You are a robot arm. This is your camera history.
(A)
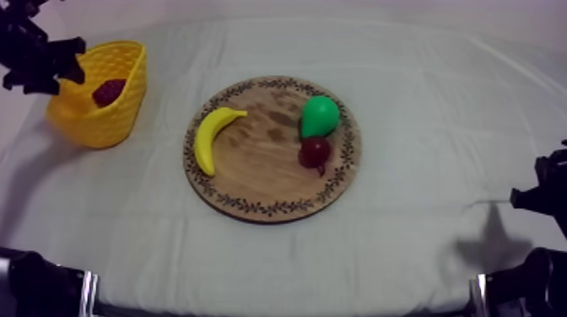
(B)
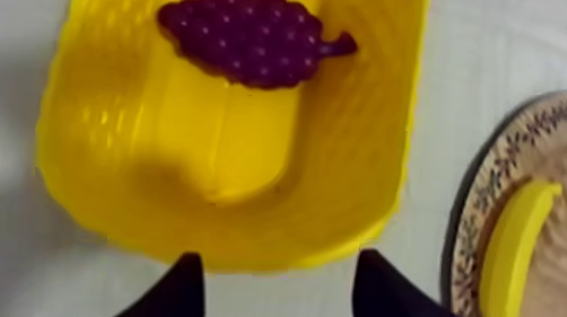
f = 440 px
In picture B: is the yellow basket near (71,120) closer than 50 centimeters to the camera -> Yes
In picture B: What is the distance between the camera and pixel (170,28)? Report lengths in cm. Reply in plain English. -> The camera sees pixel (170,28) at a depth of 29.6 centimeters.
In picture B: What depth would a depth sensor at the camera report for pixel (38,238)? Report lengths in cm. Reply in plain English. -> The distance between the lens and pixel (38,238) is 30.4 centimeters.
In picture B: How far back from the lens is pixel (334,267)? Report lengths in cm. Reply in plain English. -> The distance between the lens and pixel (334,267) is 33.4 centimeters.
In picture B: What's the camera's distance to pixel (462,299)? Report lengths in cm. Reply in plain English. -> Pixel (462,299) sits 33.5 centimeters from the camera.
